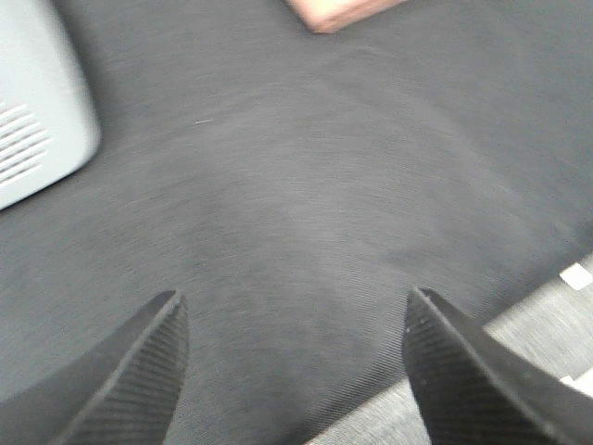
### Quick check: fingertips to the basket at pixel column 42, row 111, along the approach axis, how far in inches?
9.7 inches

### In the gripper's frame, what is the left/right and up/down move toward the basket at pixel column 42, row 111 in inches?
7.3 inches left; 0.5 inches up

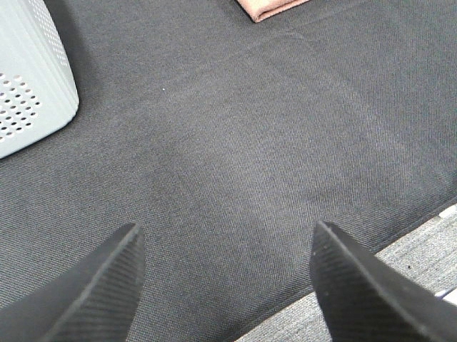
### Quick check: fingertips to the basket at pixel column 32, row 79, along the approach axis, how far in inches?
9.6 inches

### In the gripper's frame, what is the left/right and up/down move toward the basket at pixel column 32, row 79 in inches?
7.2 inches left; 0.8 inches up

